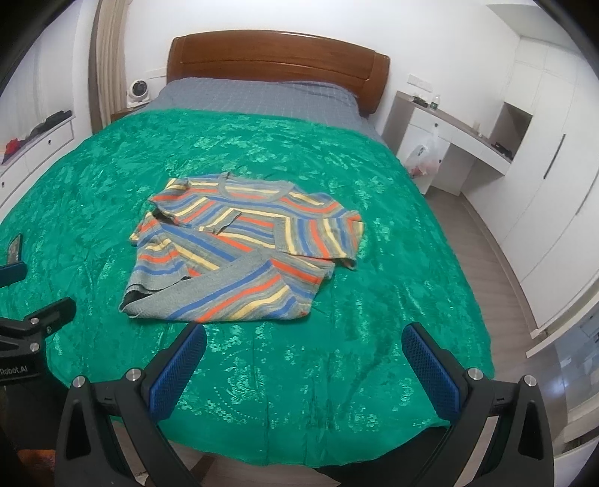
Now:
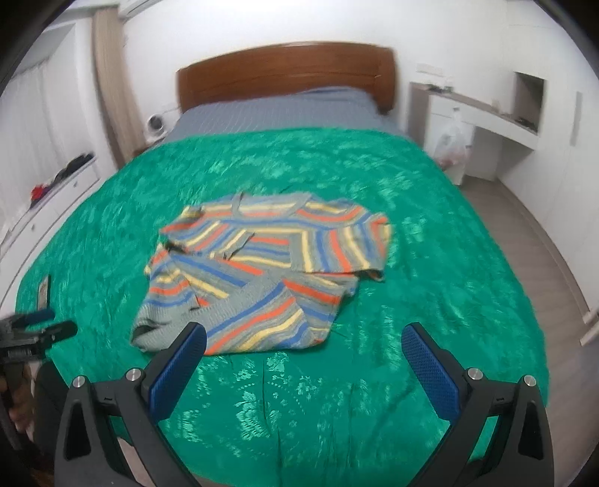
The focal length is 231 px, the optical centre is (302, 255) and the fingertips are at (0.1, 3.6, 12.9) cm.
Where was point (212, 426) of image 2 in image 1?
[202, 393]
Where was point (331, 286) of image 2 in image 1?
[313, 268]
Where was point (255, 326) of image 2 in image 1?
[245, 298]
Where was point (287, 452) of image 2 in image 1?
[274, 415]
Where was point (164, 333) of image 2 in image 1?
[154, 299]
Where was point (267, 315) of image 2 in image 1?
[255, 289]
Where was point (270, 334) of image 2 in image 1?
[260, 305]
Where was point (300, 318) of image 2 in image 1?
[287, 293]
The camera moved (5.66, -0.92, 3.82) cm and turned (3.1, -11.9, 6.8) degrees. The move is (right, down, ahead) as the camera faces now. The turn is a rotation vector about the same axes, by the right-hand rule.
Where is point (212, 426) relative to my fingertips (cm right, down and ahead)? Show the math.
In image 1: (202, 393)
Lens distortion: too large to triangulate
Depth by eye ≈ 20.5 cm
Right of the camera ≈ -10.8 cm
Down from the camera ≈ 20.6 cm
Offset = (right, down, depth) - fingertips = (-10.8, 20.6, 20.5) - (0.1, 3.6, 12.9) = (-10.9, 17.0, 7.6) cm
If I closed now, would that point be between the fingertips? no
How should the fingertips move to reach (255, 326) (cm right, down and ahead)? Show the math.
In image 1: (245, 298)
Lens distortion: small
Corrected for the turn = (245, 298) rotated by (-3.1, 11.9, -6.8) degrees = (300, 313)
Disparity in x = 300 - 255 = 45 px
Pixels from centre = 300 - 302 = -2 px
Depth = (focal length * move right - pixels from centre * move ahead) / disparity = (231 * 5.66 - (-2) * 3.82) / 45 = (1307.46 - (-7.64)) / 45 = 1315.1 / 45 = 29.2 cm
Right of the camera ≈ -6.3 cm
Down from the camera ≈ 9.5 cm
Offset = (right, down, depth) - fingertips = (-6.3, 9.5, 29.2) - (0.1, 3.6, 12.9) = (-6.4, 5.9, 16.3) cm
If I closed now, would that point be between the fingertips? no
